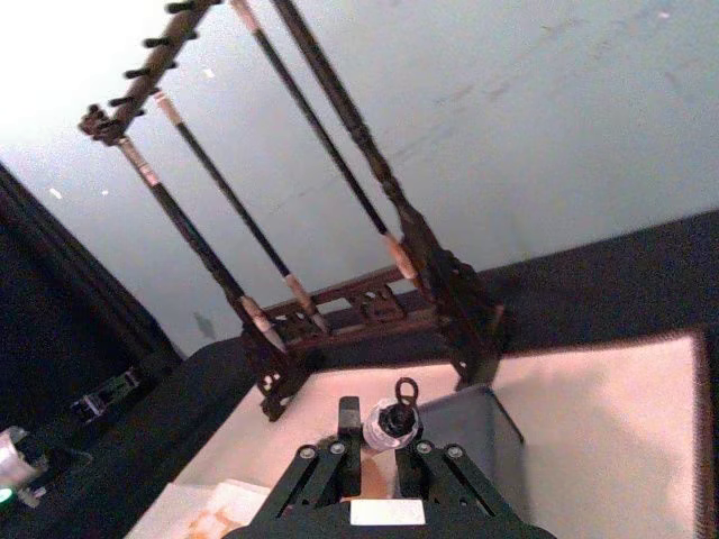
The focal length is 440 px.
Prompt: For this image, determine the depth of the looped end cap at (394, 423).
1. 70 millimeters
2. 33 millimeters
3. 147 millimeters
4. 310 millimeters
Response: 3. 147 millimeters

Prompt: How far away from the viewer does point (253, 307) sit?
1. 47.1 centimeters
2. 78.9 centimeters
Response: 1. 47.1 centimeters

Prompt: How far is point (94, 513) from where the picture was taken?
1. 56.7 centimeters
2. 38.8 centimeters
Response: 1. 56.7 centimeters

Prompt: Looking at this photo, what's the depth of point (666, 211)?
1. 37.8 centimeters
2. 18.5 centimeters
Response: 1. 37.8 centimeters

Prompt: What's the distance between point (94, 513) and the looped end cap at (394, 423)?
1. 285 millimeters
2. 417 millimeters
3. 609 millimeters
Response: 3. 609 millimeters

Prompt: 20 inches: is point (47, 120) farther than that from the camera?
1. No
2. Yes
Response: 2. Yes

